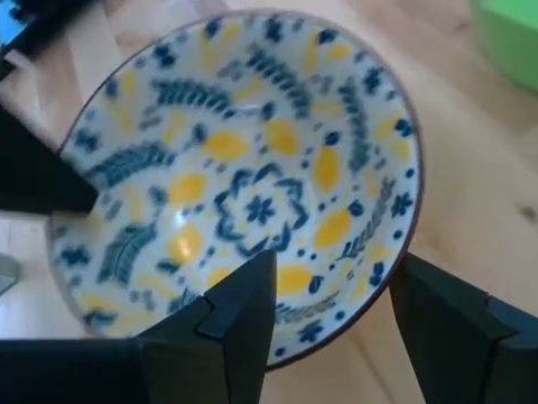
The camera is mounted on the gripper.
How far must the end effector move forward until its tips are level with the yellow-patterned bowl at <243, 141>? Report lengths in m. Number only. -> 0.06
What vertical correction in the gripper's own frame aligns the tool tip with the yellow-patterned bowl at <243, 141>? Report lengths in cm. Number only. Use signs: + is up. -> 3
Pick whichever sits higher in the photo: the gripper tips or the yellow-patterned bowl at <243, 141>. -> the yellow-patterned bowl at <243, 141>
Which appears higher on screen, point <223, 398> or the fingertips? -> the fingertips
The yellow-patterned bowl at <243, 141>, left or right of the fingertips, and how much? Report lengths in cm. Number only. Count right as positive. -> -4
